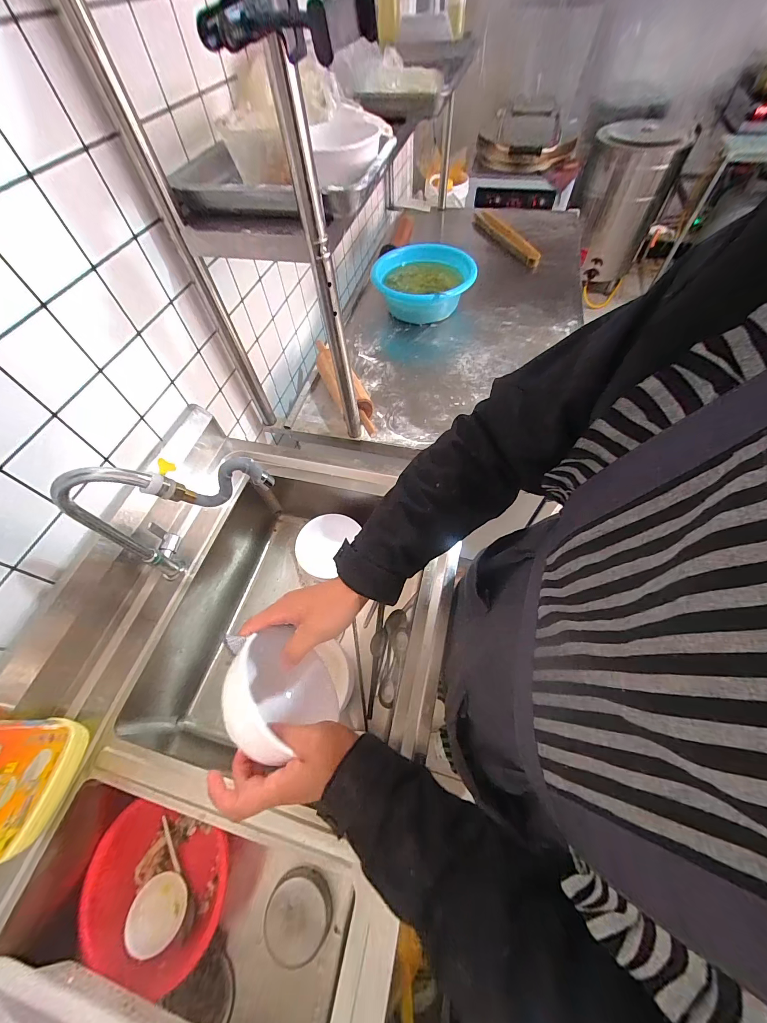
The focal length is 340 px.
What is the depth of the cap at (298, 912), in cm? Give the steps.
Edges: (310, 866), (285, 969)
Actual size ≈ 16.3 cm
Size in pixels = √((310 - 285)² + (969 - 866)²) = 106 px
Depth = focal length × actual size / size in pixels = 340 × 16.3 / 106 = 52.3 cm
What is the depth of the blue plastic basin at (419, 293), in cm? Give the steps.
Edges: (370, 275), (478, 275)
Actual size ≈ 36.7 cm
Size in pixels = 478 - 370 = 108 px
Depth = focal length × actual size / size in pixels = 340 × 36.7 / 108 = 115.5 cm
